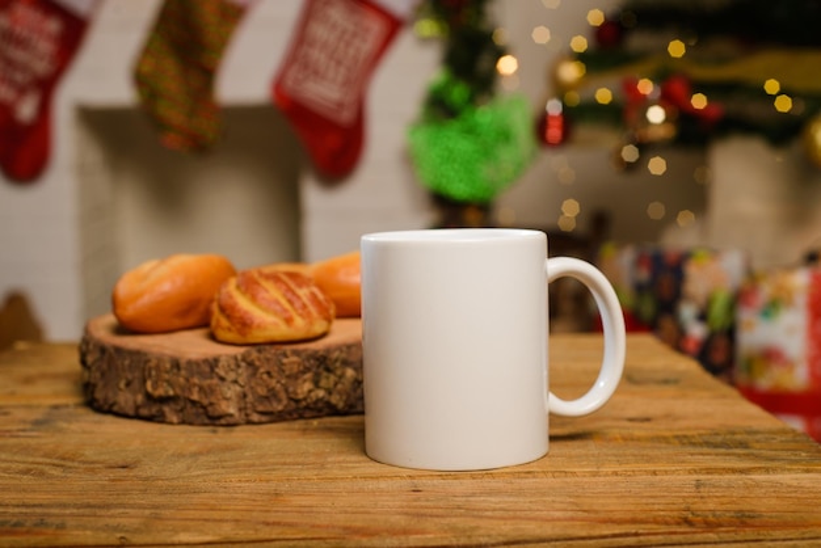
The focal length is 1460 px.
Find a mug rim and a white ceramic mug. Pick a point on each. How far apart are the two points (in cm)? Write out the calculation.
Mug rim: pixel (453, 235), depth ≈ 68.5 cm
White ceramic mug: pixel (468, 346), depth ≈ 62.5 cm
Gap across the image ≈ 5.0 cm
Depth gap = 68.5 - 62.5 = 6.0 cm
Distance = sqrt(gap across the image^2 + depth gap^2) = sqrt(5.0^2 + 6.0^2) = 7.8 cm
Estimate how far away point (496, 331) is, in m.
0.63
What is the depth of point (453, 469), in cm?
62.8
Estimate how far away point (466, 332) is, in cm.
62.5
